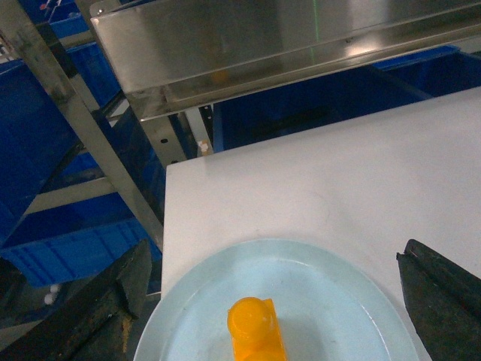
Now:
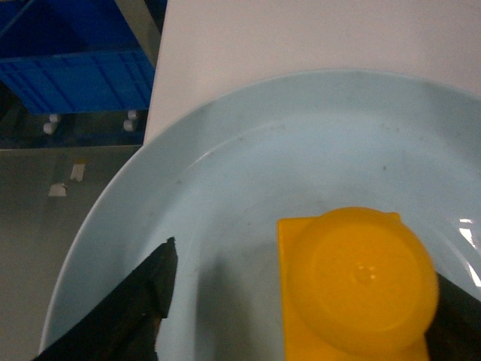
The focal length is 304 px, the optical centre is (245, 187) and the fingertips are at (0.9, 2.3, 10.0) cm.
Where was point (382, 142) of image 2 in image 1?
[279, 268]
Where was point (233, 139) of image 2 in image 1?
[208, 281]
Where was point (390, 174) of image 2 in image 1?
[285, 283]
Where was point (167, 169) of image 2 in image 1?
[178, 301]
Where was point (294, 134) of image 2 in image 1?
[237, 272]
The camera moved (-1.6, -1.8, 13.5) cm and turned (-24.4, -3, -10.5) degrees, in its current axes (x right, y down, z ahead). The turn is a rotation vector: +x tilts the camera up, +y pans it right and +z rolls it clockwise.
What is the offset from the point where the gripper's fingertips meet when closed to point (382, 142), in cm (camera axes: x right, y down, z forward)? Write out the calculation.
Match in image 1: (279, 268)
Lens distortion: small
Without the rotation = (279, 268) rotated by (24.4, 3, 10.5) degrees = (291, 143)
Disparity in x = 291 − 382 = -91 px
Pixels from centre = 291 − 245 = 46 px
Depth = (focal length × move right − pixels from centre × move ahead) ÷ disparity = (304 × (-1.6) − 46 × 13.5) ÷ (-91) = (-486.4 − 621) ÷ (-91) = -1107.4 ÷ (-91) = 12.2 cm
Right of the camera = (x − centre x) × depth ÷ focal length = (382 − 245) × 12.2 ÷ 304 = 5.5 cm
Down from the camera = (y − centre y) × depth ÷ focal length = (142 − 187) × 12.2 ÷ 304 = -1.8 cm
From the fingertips = (right, down, depth) − fingertips = (5.5, -1.8, 12.2) − (0.9, 2.3, 10.0) = (4.6, -4.1, 2.2) cm
Is that point where the fingertips would close? no
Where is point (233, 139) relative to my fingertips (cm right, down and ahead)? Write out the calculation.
Match in image 1: (208, 281)
Lens distortion: small
Without the rotation = (208, 281) rotated by (24.4, 3, 10.5) degrees = (221, 143)
Disparity in x = 221 − 233 = -12 px
Pixels from centre = 221 − 245 = -24 px
Depth = (focal length × move right − pixels from centre × move ahead) ÷ disparity = (304 × (-1.6) − (-24) × 13.5) ÷ (-12) = (-486.4 − (-324)) ÷ (-12) = -162.4 ÷ (-12) = 13.5 cm
Right of the camera = (x − centre x) × depth ÷ focal length = (233 − 245) × 13.5 ÷ 304 = -0.5 cm
Down from the camera = (y − centre y) × depth ÷ focal length = (139 − 187) × 13.5 ÷ 304 = -2.1 cm
From the fingertips = (right, down, depth) − fingertips = (-0.5, -2.1, 13.5) − (0.9, 2.3, 10.0) = (-1.4, -4.4, 3.5) cm
Is that point where the fingertips would close? no
